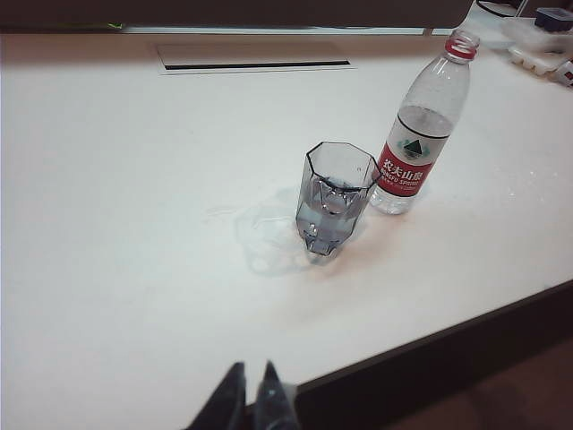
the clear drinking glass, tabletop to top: 10.6cm
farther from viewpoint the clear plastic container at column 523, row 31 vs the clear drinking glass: the clear plastic container
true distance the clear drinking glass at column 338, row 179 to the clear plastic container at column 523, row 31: 84.9cm
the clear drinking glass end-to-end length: 12.3cm
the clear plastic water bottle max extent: 22.5cm
